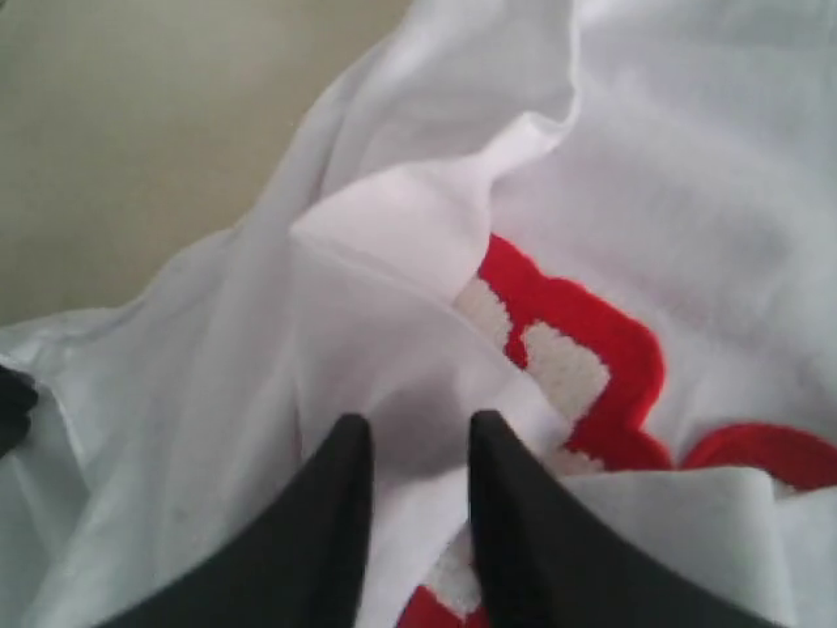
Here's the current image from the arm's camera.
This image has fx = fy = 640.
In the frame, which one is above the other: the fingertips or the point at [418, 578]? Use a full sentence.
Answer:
In the frame, the fingertips are above the point at [418, 578].
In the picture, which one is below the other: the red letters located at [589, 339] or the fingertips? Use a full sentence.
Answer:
The fingertips appear below the red letters located at [589, 339] in the picture.
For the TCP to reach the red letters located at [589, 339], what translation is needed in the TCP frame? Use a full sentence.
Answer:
Relative to the jaws and in their own frame, the red letters located at [589, 339] is 0.043 m to the right, 0.005 m up and 0.040 m forward.
